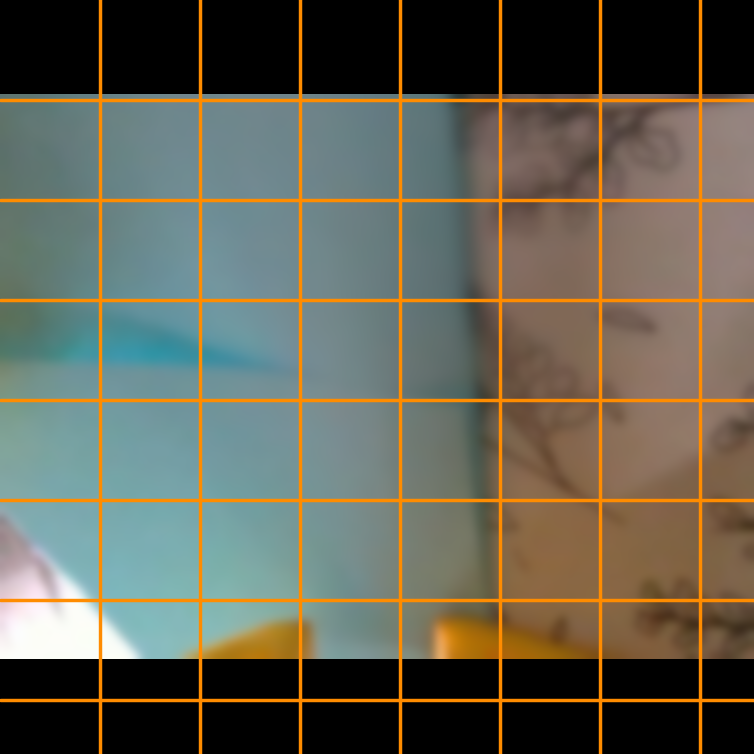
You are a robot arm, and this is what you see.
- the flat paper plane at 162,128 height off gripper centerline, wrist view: up by 5.8 centimetres
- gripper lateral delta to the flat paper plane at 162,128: left by 2.6 centimetres
